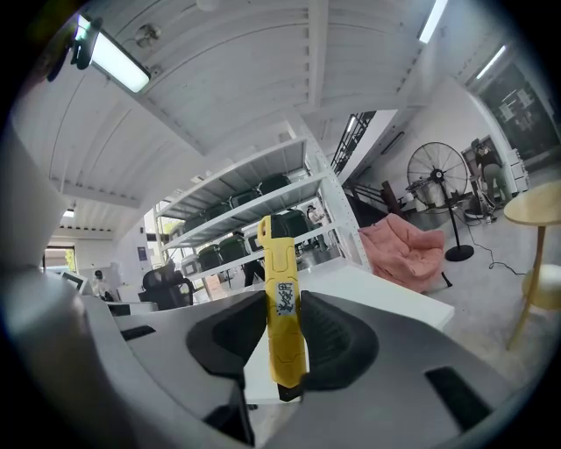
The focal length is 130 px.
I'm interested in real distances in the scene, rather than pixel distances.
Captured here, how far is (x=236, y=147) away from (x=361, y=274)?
231.0 centimetres

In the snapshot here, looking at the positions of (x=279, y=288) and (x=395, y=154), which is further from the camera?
(x=395, y=154)

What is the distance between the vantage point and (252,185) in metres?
1.765

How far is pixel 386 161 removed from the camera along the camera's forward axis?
403.9 centimetres

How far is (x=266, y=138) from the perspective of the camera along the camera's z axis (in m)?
1.946

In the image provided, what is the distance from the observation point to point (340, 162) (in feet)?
18.625

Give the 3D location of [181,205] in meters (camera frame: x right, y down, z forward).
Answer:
(-1.274, -0.269, 1.426)

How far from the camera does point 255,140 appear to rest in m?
1.917

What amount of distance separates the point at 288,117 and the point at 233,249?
2060 millimetres

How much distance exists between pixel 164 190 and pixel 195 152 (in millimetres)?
1146

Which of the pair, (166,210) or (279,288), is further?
(166,210)

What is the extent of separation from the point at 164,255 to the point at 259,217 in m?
1.306

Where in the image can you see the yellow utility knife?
[282, 308]

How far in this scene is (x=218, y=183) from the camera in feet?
4.518

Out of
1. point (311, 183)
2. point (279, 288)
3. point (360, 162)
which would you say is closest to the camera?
point (279, 288)

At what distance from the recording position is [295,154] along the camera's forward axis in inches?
55.66

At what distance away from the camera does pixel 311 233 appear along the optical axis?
1061 millimetres

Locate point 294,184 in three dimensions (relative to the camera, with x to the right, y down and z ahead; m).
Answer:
(0.103, -0.369, 1.121)
